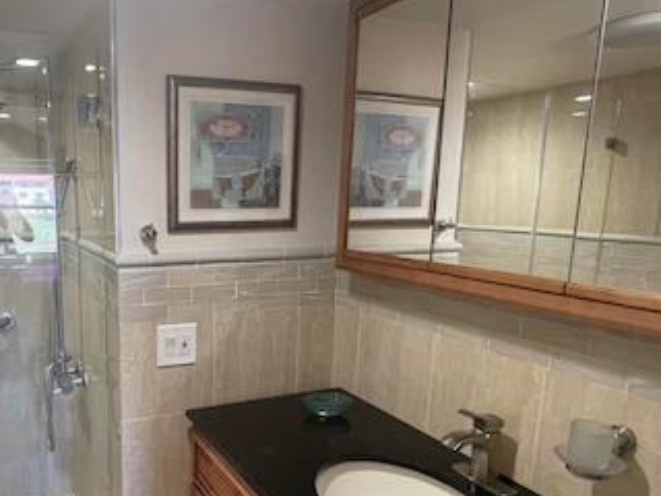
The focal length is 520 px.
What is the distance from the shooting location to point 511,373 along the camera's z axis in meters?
1.36

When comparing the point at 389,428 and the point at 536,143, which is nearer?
the point at 536,143

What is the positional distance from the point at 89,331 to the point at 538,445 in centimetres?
149

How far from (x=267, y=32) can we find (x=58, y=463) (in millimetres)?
2130

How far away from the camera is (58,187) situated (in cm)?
206

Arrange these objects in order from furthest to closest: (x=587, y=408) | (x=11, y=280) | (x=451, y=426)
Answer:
(x=11, y=280) → (x=451, y=426) → (x=587, y=408)

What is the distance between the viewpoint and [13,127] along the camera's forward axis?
199 centimetres

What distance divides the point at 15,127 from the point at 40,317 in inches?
33.6

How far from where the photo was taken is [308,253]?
5.84 feet

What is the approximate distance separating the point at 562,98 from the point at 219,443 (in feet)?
3.68

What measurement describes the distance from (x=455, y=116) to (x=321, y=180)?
1.60 feet

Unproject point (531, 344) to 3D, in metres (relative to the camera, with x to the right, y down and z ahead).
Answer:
(0.43, 0.23, 1.33)

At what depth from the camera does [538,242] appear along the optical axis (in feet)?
4.04

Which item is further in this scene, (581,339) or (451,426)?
(451,426)

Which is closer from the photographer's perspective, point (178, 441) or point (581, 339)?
point (581, 339)

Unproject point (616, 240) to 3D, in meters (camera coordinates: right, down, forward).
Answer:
(0.49, 0.00, 1.11)

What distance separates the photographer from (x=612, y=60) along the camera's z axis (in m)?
1.13

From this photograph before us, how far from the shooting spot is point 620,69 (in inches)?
44.1

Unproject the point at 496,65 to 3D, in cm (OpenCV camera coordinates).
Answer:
(34, -40, 135)

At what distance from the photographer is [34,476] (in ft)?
7.13

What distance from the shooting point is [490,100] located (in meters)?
1.35

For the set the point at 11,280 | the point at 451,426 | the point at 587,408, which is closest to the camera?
the point at 587,408

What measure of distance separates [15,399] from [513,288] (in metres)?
2.13
